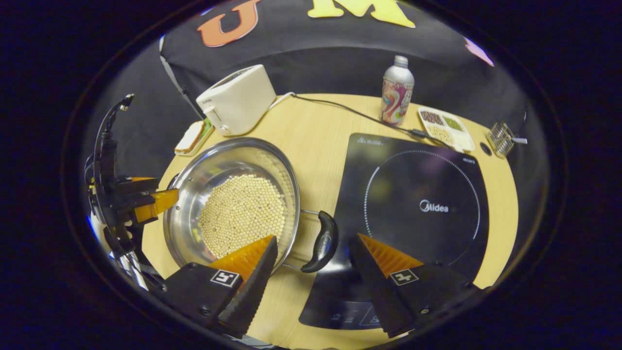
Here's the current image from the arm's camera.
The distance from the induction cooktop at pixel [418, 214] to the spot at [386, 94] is 27.6cm.
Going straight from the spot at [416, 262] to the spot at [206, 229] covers 30.4cm.
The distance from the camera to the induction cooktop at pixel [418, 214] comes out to 16.5cm.
